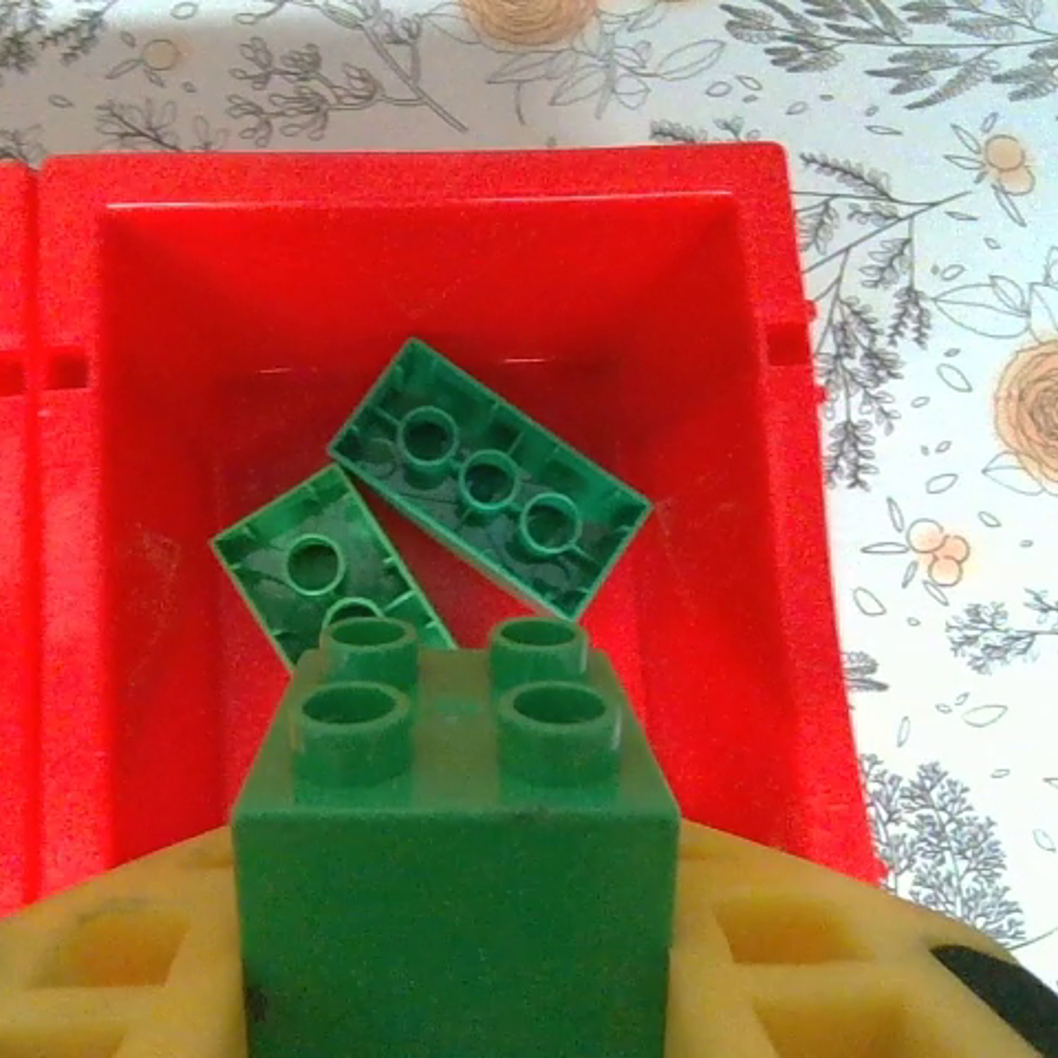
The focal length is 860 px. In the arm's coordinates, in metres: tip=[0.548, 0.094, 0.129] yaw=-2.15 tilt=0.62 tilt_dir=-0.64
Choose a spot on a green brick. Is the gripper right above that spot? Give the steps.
Green brick: at (450, 770)
Spot straight below the gripper: (451, 856)
Gap right in the image ~ -0.001 m
Gap up in the image ~ 0.011 m
Image right, in the arm's axes = (cos(yaw), sin(yaw)) = (cos(-2.15), sin(-2.15)) = (-0.547, -0.837)
Image up, in the arm's axes = (-sin(yaw), cos(yaw)) = (0.837, -0.547)
Move = gap right * image right + gap up * image up = -0.001 * (-0.547, -0.837) + 0.011 * (0.837, -0.547) = (0.010, -0.005) m
Target = tip + move = (0.548, 0.094) + (0.010, -0.005) = (0.558, 0.089) m
Distance to move = sqrt(0.010**2 + (-0.005)**2) = 0.011 m
Lined up (within 0.02 m)? 0.011 < 0.02, so yes
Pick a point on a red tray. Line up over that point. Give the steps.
Red tray: at (790, 549)
Spot straight below the gripper: (451, 856)
Gap right in the image ~ 0.053 m
Gap up in the image ~ 0.037 m
Image right, in the arm's axes = (cos(yaw), sin(yaw)) = (cos(-2.15), sin(-2.15)) = (-0.547, -0.837)
Image up, in the arm's axes = (-sin(yaw), cos(yaw)) = (0.837, -0.547)
Move = gap right * image right + gap up * image up = 0.053 * (-0.547, -0.837) + 0.037 * (0.837, -0.547) = (0.002, -0.065) m
Target = tip + move = (0.548, 0.094) + (0.002, -0.065) = (0.550, 0.029) m
Distance to move = sqrt(0.002**2 + (-0.065)**2) = 0.065 m
Lined up before the move (within 0.02 m)? 0.065 >= 0.02, so no
